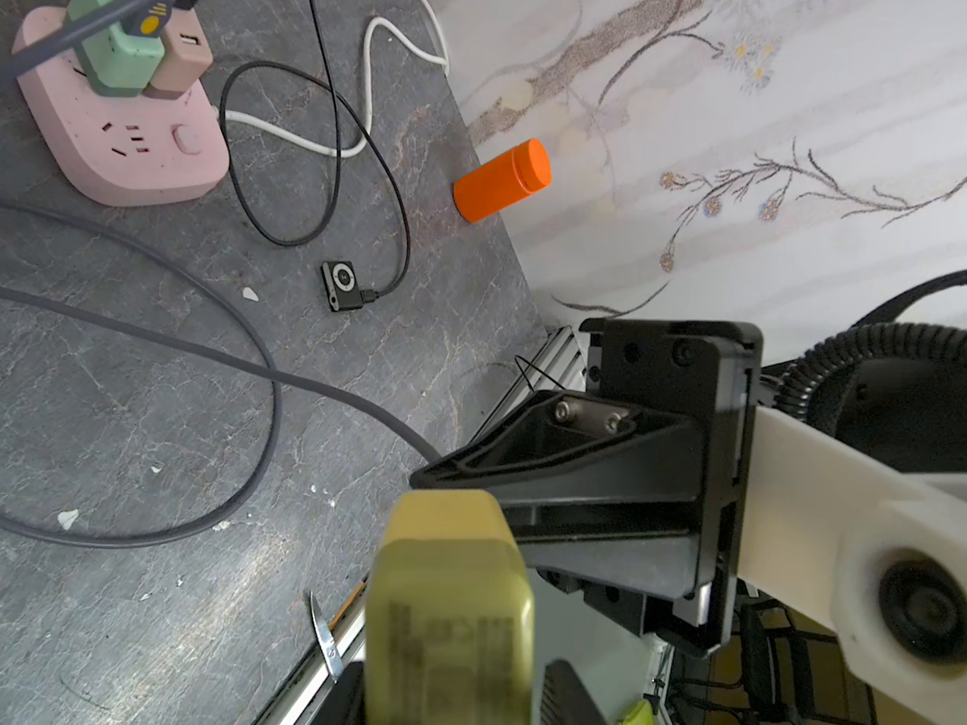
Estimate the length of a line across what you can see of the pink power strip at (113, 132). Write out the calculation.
Real size: about 10.4 cm
Opposite edges: (57, 161), (202, 89)
Size in the image = sqrt((202 - 57)^2 + (161 - 89)^2) = 162 px
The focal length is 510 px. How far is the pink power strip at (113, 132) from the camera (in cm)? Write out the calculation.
Distance from the camera = focal length * real size / size in the image = 510 * 10.4 / 162 = 32.7 cm
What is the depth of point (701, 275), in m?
0.725
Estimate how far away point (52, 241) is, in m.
0.292
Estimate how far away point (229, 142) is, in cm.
39.7
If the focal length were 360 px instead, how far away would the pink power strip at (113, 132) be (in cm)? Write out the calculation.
Distance from the camera = focal length * real size / size in the image = 360 * 10.4 / 162 = 23.1 cm
